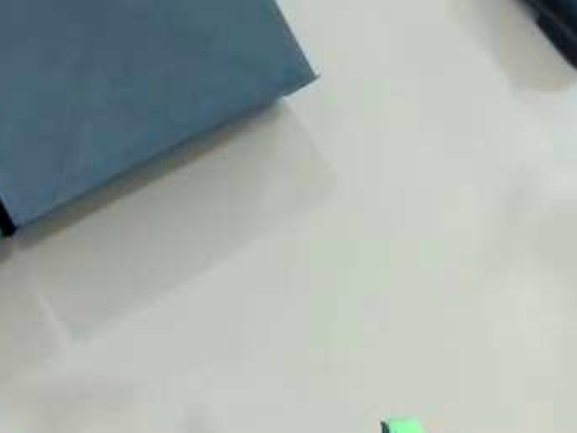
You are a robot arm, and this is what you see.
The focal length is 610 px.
### What depth would a depth sensor at the camera report for the platforms located at 85,14 in centimeters?
34.6 centimeters

### What depth would a depth sensor at the camera report for the surface at 308,186 in centimeters?
44.3 centimeters

### What depth would a depth sensor at the camera report for the surface at 236,422 in centimeters?
37.9 centimeters

